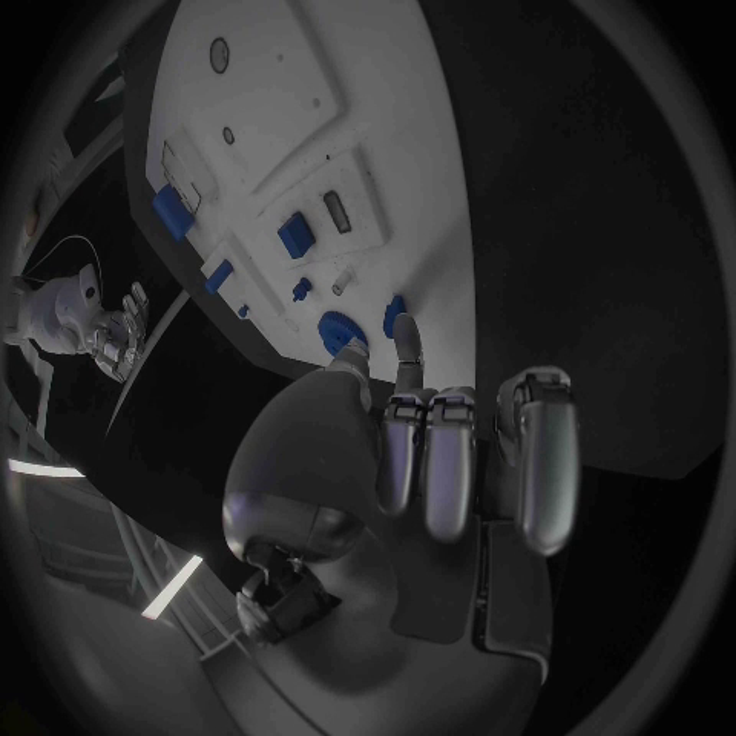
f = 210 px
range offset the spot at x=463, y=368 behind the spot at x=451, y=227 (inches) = 3
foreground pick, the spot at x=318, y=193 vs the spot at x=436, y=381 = spot at x=318, y=193
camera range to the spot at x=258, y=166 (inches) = 4
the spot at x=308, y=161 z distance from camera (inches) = 4
